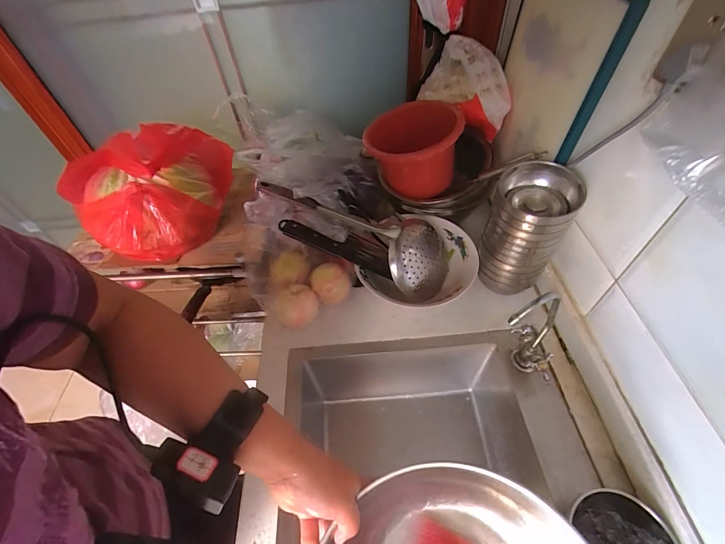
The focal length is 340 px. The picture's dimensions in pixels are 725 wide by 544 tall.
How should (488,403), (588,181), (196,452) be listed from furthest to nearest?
(488,403)
(588,181)
(196,452)

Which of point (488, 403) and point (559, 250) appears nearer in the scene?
point (559, 250)

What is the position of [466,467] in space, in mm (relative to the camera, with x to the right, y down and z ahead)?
(103, 193, 338)

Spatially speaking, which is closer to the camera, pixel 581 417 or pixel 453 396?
pixel 581 417

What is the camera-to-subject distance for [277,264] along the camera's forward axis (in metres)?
0.665

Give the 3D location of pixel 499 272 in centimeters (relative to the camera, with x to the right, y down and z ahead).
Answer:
(24.3, 0.1, 60.8)

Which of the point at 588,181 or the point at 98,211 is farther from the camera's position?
the point at 98,211

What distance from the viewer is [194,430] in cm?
31.9

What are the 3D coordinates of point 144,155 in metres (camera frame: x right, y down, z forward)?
(-0.397, -0.212, 0.626)

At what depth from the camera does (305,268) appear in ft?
2.160

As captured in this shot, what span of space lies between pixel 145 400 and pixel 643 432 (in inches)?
23.21

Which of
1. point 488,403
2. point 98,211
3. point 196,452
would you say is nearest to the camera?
point 196,452

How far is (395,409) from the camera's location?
2.457ft

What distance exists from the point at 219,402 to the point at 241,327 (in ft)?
2.374

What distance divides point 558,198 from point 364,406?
1.826ft

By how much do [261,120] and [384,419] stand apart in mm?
702

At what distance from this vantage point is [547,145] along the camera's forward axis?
620 mm

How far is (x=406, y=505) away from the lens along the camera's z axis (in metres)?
0.394

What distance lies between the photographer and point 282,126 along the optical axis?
571 mm

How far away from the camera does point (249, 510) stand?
47.2cm

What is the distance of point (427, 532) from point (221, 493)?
25.4cm

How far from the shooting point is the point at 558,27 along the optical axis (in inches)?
19.86

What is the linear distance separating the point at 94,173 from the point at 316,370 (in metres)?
0.541
